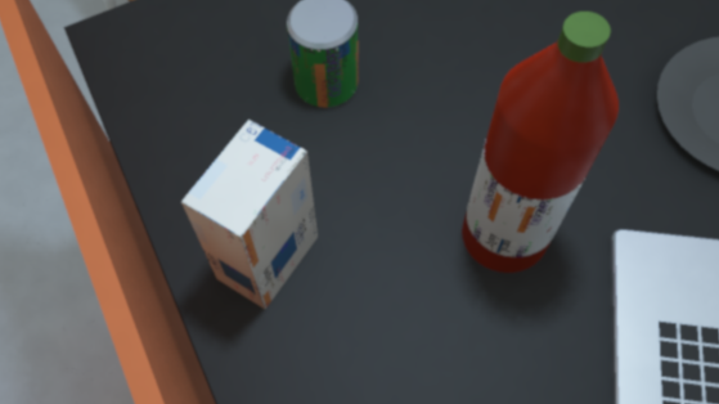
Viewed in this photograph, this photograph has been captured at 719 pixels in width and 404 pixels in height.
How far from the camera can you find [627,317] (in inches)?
28.48

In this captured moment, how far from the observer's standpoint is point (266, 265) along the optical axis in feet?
2.23

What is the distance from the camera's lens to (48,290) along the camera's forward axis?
5.459 feet

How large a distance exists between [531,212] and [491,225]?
2.11 inches

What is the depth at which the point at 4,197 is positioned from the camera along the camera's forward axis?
1781 mm

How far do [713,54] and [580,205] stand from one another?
9.78 inches

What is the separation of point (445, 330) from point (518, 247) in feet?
0.35

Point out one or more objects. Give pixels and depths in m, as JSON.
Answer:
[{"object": "bottle", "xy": [540, 146], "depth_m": 0.555}, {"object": "box", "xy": [255, 212], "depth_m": 0.599}, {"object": "can", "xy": [324, 49], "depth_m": 0.762}]

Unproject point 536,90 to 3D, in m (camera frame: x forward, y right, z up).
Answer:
(0.540, 0.126, 0.079)

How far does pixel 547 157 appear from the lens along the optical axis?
1.855ft

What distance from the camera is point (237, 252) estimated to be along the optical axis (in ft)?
2.07

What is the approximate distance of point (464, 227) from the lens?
29.84 inches

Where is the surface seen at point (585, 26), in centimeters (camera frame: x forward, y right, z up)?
(50.6, 14.9, 11.6)

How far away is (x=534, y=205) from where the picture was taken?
0.63m

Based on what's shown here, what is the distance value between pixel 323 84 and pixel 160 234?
24.2 centimetres
